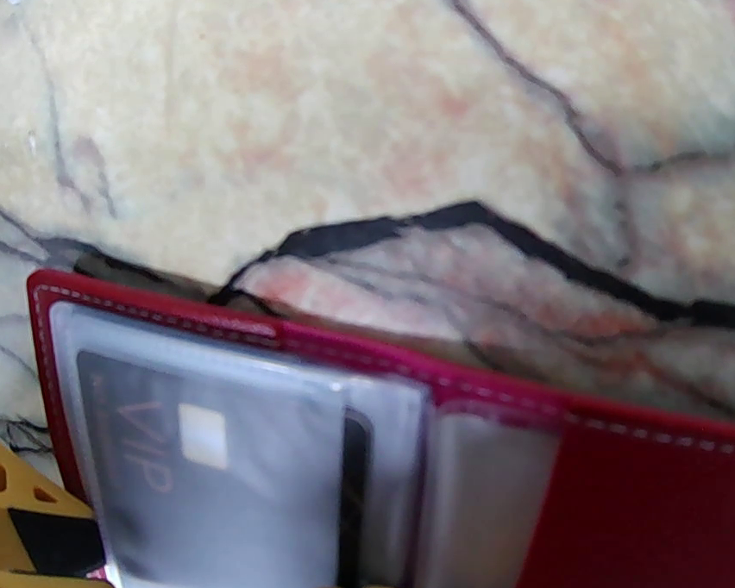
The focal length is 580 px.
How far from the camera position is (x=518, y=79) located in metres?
0.07

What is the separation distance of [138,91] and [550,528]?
94 mm

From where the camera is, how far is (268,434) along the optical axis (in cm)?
8.4

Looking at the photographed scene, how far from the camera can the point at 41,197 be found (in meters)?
0.10

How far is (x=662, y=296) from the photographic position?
0.214 feet

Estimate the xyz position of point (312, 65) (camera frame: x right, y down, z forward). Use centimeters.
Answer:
(-0.8, -3.1, 7.5)

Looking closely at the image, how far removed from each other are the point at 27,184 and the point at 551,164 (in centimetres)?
10.3

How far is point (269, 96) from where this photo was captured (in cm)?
7.9

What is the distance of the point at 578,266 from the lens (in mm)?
69

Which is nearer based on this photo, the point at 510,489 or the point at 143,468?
the point at 510,489

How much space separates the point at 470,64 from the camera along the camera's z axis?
0.07m

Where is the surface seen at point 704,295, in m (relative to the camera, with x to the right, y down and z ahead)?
(0.042, 0.000, 0.063)

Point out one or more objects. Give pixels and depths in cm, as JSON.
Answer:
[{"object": "dark grey credit card", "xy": [232, 485], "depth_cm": 9.0}]

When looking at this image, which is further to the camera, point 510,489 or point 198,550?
point 198,550

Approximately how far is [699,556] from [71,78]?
0.13 metres

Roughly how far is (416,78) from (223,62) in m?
0.03

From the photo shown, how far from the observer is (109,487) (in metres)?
0.10
